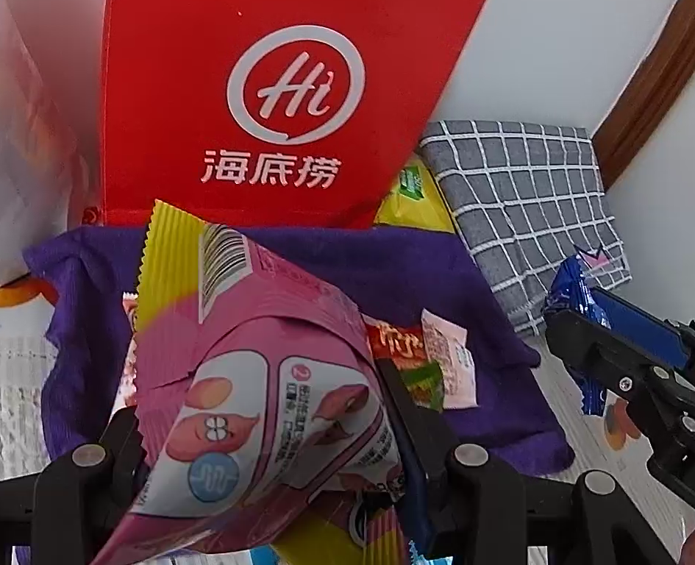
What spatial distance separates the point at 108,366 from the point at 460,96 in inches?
16.43

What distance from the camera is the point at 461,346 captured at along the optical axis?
1.140 feet

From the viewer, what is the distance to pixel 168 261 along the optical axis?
93 mm

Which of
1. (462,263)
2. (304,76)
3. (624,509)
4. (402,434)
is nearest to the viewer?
(624,509)

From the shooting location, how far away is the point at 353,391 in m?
0.074

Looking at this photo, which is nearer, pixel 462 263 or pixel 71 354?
pixel 71 354

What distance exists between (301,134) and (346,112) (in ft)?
0.104

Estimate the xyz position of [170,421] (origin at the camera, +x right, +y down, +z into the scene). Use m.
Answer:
(-0.030, 0.025, 0.072)

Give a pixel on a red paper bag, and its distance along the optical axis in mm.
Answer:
(286, 37), 216 mm

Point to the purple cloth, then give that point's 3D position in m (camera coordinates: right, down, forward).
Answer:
[471, 279], at (0.110, -0.002, 0.394)

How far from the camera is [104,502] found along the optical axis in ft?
0.211

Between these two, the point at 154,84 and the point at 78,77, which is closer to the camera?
the point at 154,84

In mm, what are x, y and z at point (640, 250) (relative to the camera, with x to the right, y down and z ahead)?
(482, -42, 624)

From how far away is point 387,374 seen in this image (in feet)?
0.355

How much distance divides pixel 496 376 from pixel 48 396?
321 millimetres

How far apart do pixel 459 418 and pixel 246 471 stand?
0.942 feet

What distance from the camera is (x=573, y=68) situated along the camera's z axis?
0.477m

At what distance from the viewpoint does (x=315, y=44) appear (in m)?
0.226

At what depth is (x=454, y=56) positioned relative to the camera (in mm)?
270
